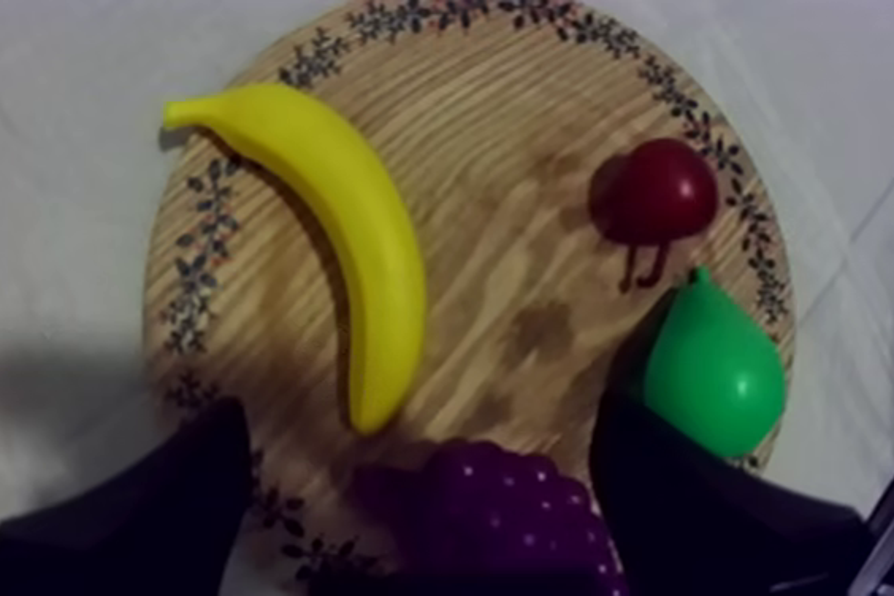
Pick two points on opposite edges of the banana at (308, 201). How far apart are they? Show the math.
True size: about 13.0 cm
Edges: (237, 88), (416, 371)
Size in pixels = sqrt((416 - 237)^2 + (371 - 88)^2) = 335 px
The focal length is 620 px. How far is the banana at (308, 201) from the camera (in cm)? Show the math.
Distance = focal length * true size / size in pixels = 620 * 13.0 / 335 = 24.1 cm
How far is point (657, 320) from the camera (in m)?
0.287
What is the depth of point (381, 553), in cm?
24.5
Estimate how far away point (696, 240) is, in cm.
29.3
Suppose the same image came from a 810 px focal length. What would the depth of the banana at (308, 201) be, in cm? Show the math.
Distance = focal length * true size / size in pixels = 810 * 13.0 / 335 = 31.4 cm
